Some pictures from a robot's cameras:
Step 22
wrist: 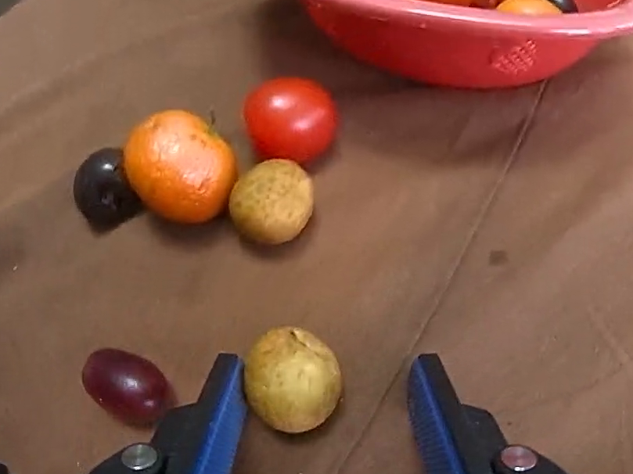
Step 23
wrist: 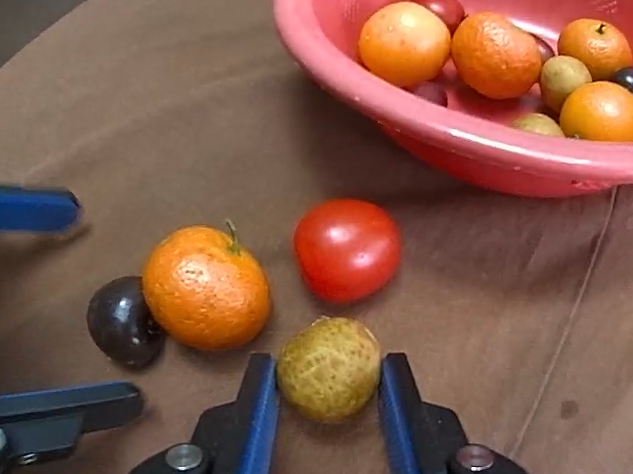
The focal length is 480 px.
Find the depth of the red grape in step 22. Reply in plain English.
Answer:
The z-distance from the camera to the red grape in step 22 is 117 millimeters.
